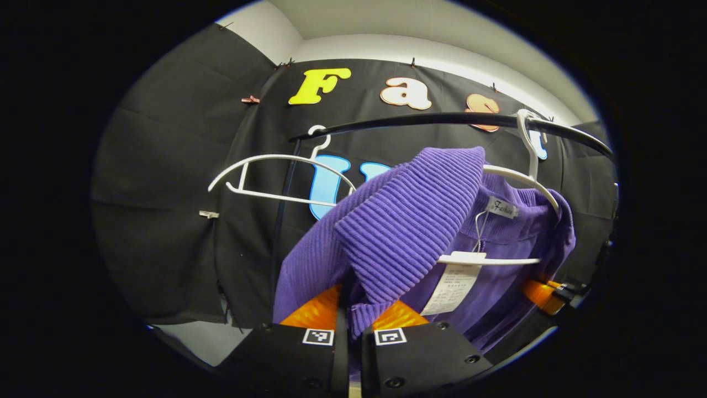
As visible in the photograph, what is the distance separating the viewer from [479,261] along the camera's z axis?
4.97 inches

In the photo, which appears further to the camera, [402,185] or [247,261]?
[247,261]

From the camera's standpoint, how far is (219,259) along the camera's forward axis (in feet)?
2.315

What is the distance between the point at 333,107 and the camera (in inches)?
27.00

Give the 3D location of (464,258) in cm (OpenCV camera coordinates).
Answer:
(10.1, 5.9, 12.9)

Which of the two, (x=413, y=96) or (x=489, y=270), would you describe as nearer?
(x=489, y=270)

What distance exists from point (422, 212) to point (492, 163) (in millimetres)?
715

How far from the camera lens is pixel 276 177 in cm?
73.2

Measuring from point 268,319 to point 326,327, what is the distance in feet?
3.626

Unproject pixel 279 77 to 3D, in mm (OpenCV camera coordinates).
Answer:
(-476, -896, 789)

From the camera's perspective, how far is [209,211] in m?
0.650

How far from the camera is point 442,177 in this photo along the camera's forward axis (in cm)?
10.1

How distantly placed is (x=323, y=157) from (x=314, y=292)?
622mm

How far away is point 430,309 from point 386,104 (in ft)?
2.557

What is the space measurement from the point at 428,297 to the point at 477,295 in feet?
0.241

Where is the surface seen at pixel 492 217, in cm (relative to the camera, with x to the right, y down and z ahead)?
(12.8, 1.7, 12.5)

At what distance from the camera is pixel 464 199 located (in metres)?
0.093

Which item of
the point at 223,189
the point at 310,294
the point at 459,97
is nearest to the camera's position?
the point at 310,294

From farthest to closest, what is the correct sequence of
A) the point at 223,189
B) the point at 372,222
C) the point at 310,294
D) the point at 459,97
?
the point at 223,189, the point at 459,97, the point at 310,294, the point at 372,222

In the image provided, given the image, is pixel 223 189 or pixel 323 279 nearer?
pixel 323 279

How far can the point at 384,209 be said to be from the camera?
0.097m

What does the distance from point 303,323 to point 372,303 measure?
4.2 cm

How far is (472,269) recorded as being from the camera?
0.134 metres
